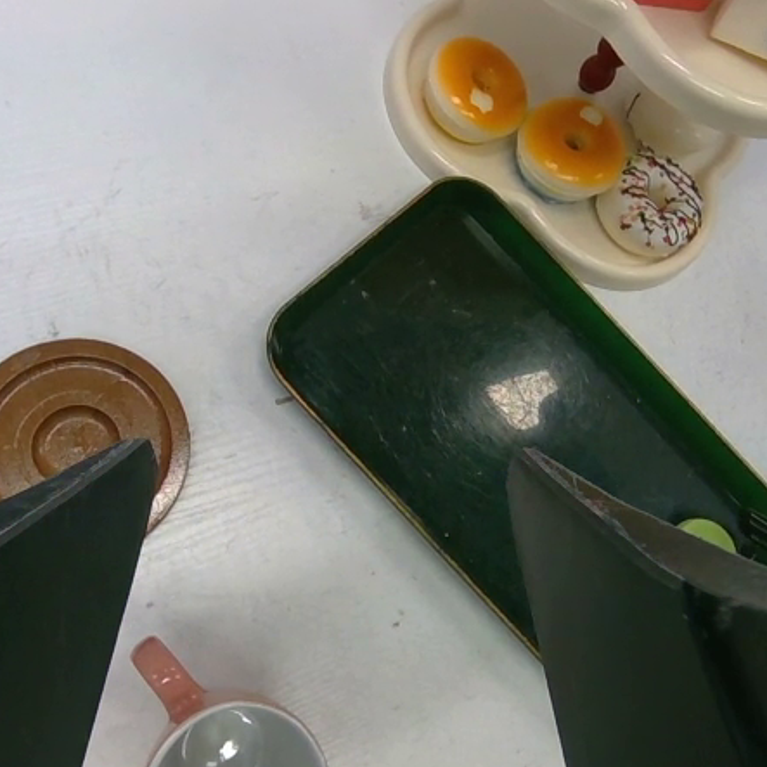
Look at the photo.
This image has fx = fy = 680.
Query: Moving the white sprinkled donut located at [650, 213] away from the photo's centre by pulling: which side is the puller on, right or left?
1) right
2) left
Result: 1
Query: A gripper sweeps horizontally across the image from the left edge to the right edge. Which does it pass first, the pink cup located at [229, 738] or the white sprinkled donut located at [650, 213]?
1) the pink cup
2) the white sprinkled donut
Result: 1
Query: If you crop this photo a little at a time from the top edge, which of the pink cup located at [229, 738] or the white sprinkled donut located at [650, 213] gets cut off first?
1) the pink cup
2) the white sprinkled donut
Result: 2
